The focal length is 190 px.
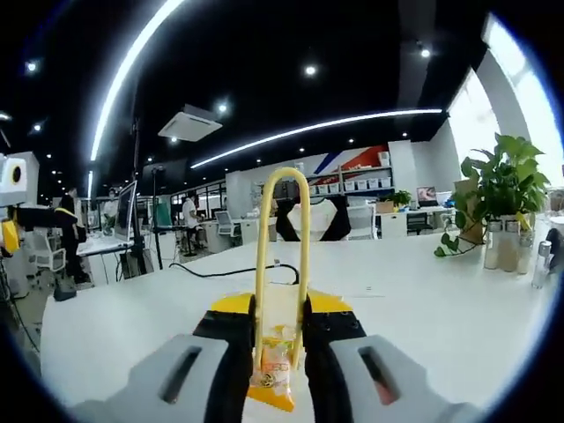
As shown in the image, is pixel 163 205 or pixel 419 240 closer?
pixel 419 240

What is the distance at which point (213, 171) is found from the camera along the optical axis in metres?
5.60

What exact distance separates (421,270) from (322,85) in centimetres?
303.9

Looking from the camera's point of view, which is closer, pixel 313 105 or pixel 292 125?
pixel 313 105

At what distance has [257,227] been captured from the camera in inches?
131.98

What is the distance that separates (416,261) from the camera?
44.2 centimetres

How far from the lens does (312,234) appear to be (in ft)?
3.54

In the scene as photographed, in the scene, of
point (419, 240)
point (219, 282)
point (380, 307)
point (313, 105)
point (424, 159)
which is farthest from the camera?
point (424, 159)

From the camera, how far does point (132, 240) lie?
59.7cm

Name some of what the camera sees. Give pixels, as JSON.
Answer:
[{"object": "clear orange-yellow snack packet", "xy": [273, 370]}, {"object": "leafy green potted plant", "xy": [498, 189]}, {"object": "thin black cable", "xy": [229, 271]}]

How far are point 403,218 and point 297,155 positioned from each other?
3974 mm

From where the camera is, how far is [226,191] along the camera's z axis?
5.59m

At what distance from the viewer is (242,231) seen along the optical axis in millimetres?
3447

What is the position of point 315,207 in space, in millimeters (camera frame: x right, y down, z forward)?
(222, -17, 1134)

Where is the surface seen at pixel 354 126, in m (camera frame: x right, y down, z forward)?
(1.791, -2.013, 3.868)

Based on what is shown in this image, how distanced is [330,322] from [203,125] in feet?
10.95

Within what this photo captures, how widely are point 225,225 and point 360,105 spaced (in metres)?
3.68

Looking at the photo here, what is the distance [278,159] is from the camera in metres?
5.60
